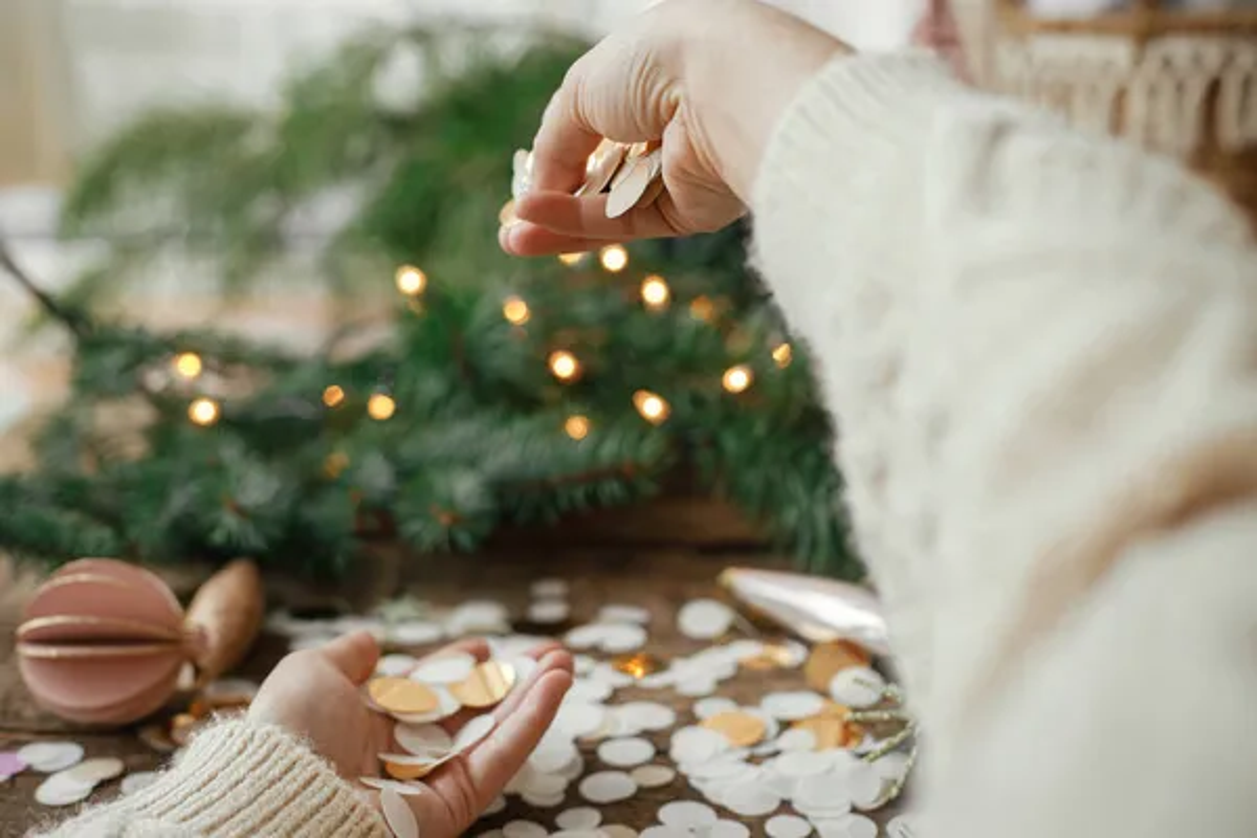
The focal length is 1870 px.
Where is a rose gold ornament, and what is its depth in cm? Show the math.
Position in the image: (130, 637)
Opposite edges: (19, 663), (260, 608)
Size in pixels = √((260 − 19)² + (663 − 608)²) = 247 px
True size ≈ 10.5 cm
Depth = focal length × true size / size in pixels = 1870 × 10.5 / 247 = 79.5 cm
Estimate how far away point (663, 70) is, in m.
0.682
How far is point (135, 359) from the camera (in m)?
1.005
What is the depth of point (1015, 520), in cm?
50.2
